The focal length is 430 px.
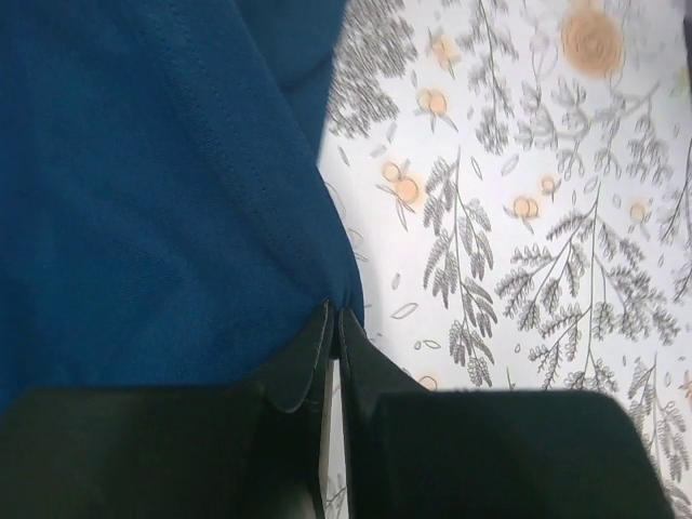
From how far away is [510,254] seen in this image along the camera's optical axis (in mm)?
204

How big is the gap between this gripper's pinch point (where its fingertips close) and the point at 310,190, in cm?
4.4

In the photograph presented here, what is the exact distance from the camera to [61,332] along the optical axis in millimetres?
152

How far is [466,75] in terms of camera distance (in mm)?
211

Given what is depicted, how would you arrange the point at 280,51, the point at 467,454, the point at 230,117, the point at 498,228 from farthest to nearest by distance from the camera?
the point at 498,228, the point at 280,51, the point at 230,117, the point at 467,454

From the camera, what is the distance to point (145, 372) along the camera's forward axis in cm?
15.2

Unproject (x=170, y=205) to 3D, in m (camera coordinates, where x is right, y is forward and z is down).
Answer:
(-0.062, 0.157, -0.021)

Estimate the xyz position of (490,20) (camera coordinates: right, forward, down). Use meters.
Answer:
(0.080, 0.218, -0.127)

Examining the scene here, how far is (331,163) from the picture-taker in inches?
7.50

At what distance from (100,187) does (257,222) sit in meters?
0.061

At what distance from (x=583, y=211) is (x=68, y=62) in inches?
9.45

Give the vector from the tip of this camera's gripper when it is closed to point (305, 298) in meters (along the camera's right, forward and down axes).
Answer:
(-0.010, 0.006, -0.005)

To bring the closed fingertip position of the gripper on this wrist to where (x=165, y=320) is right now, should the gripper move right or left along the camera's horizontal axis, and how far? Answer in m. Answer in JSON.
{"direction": "left", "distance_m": 0.061}

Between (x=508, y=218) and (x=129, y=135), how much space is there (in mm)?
171

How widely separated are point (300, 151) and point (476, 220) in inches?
3.79

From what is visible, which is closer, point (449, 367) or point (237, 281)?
point (237, 281)

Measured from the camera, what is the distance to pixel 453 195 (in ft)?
0.661

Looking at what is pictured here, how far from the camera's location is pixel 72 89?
0.158 meters

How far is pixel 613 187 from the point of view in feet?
0.727

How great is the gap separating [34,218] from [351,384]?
141 mm

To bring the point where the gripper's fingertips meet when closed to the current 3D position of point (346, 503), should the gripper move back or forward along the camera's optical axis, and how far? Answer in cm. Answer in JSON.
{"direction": "back", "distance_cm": 7.8}

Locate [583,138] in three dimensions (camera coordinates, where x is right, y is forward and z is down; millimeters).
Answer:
(130, 221, -66)

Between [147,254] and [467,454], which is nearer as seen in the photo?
[467,454]

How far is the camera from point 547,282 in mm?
206

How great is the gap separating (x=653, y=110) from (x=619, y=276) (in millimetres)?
99

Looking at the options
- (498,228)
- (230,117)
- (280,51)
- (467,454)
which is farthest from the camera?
(498,228)

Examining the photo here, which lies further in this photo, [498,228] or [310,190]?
[498,228]
